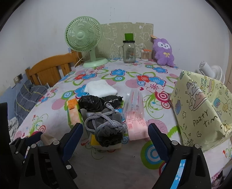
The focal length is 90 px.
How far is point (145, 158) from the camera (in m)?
0.121
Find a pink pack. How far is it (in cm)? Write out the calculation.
Position in the image: (135, 118)
Edges: (124, 116), (144, 112)
Apparent size = √((144 - 124)² + (116 - 112)²) = 20 px
Real size ≈ 4.2 cm
Depth = focal length × real size / apparent size = 90 × 4.2 / 20 = 18.9 cm
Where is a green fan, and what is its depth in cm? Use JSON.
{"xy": [85, 43], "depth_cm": 39.2}
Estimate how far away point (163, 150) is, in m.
0.066
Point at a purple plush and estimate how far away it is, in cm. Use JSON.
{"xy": [164, 52], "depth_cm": 43.7}
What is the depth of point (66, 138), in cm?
7.3
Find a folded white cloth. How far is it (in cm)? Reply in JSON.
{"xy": [101, 88], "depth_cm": 25.9}
